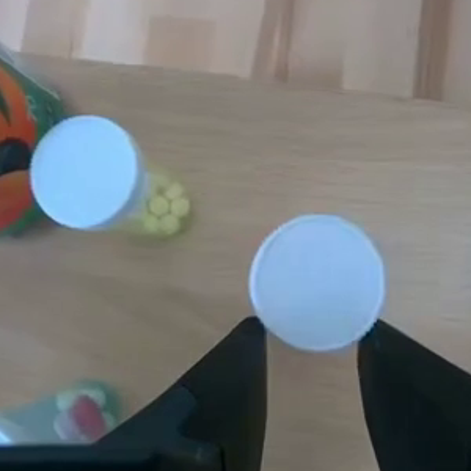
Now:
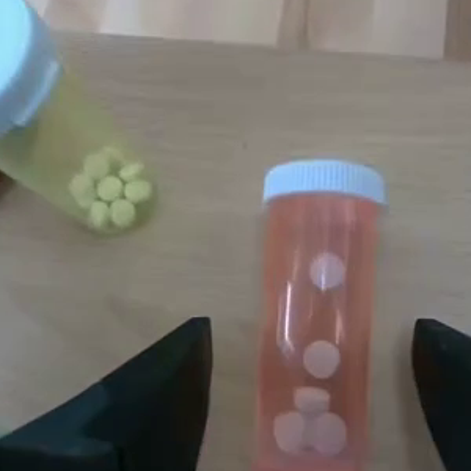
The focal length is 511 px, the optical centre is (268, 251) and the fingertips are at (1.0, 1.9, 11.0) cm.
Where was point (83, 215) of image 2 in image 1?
[140, 227]
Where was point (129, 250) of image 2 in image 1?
[177, 250]
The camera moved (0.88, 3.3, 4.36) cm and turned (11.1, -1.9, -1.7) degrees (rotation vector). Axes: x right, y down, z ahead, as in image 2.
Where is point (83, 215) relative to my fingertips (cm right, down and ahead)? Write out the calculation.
In image 1: (140, 227)
Lens distortion: small
Without the rotation = (140, 227) rotated by (-11.1, 1.9, 1.7) degrees = (156, 323)
Shift in y = 323 - 215 = 108 px
Pixels from centre = 323 - 251 = 72 px
Depth = (focal length * move down - pixels from centre * move ahead) / shift = (511 * 3.3 - 72 * 4.36) / 108 = (1686.3 - 313.92) / 108 = 1372.38 / 108 = 12.7 cm
Right of the camera = (x - centre x) * depth / focal length = (83 - 268) * 12.7 / 511 = -4.6 cm
Down from the camera = (y - centre y) * depth / focal length = (215 - 251) * 12.7 / 511 = -0.9 cm
Offset = (right, down, depth) - fingertips = (-4.6, -0.9, 12.7) - (1.0, 1.9, 11.0) = (-5.6, -2.8, 1.7) cm
Between the fingers? no
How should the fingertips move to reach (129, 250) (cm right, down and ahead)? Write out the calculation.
In image 1: (177, 250)
Lens distortion: small
Without the rotation = (177, 250) rotated by (-11.1, 1.9, 1.7) degrees = (192, 347)
Shift in y = 347 - 250 = 97 px
Pixels from centre = 347 - 251 = 96 px
Depth = (focal length * move down - pixels from centre * move ahead) / shift = (511 * 3.3 - 96 * 4.36) / 97 = (1686.3 - 418.56) / 97 = 1267.74 / 97 = 13.1 cm
Right of the camera = (x - centre x) * depth / focal length = (129 - 268) * 13.1 / 511 = -3.6 cm
Down from the camera = (y - centre y) * depth / focal length = (250 - 251) * 13.1 / 511 = 0.0 cm
Offset = (right, down, depth) - fingertips = (-3.6, 0.0, 13.1) - (1.0, 1.9, 11.0) = (-4.6, -1.9, 2.1) cm
Between the fingers? no
